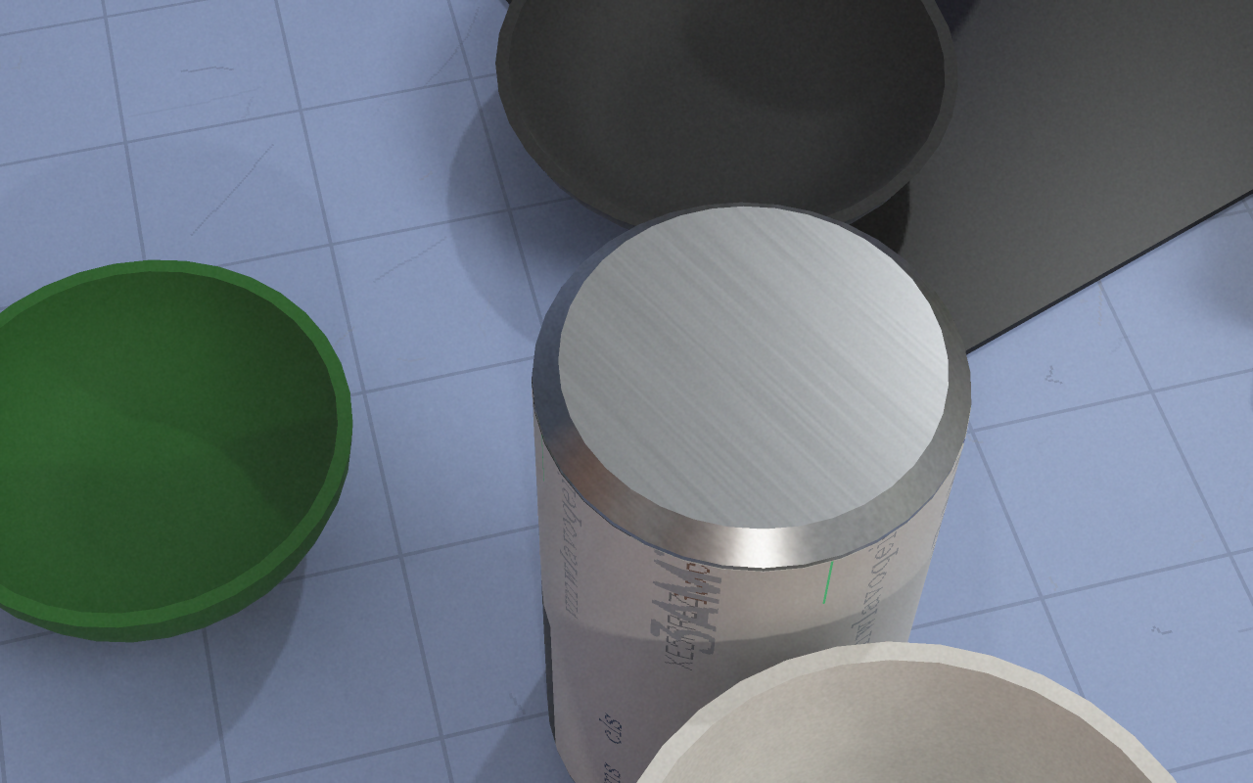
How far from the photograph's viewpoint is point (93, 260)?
18.19 inches

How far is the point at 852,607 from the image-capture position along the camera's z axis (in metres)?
0.305

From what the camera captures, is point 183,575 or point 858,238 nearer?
point 858,238

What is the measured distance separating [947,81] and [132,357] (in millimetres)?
191

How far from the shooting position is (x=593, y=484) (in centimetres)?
29.1

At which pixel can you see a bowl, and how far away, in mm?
[727, 100], 483 mm

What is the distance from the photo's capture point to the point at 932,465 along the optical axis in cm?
29.3

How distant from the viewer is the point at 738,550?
28.6 cm

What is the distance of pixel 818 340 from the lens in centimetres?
30.3

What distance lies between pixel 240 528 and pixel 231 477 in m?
0.013

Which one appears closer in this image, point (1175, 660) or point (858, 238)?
point (858, 238)

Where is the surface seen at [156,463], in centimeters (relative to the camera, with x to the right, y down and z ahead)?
(-9.9, 1.5, 42.8)

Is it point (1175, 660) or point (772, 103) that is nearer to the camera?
point (1175, 660)

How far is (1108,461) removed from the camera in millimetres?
435

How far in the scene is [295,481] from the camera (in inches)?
16.58

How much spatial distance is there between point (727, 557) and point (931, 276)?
188mm

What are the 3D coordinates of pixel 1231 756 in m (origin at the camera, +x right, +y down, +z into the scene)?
(0.119, 0.072, 0.398)

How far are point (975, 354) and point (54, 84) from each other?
230 mm
